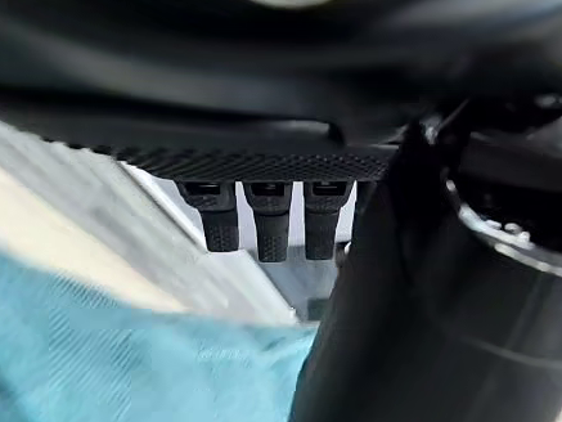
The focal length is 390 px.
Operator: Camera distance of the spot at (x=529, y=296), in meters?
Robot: 0.053
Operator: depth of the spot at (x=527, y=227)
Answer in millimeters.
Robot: 66
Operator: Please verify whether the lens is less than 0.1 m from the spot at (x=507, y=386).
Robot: yep
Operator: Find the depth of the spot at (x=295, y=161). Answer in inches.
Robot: 3.1
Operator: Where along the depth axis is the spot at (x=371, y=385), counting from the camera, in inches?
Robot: 2.8
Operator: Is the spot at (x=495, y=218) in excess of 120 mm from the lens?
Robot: nope
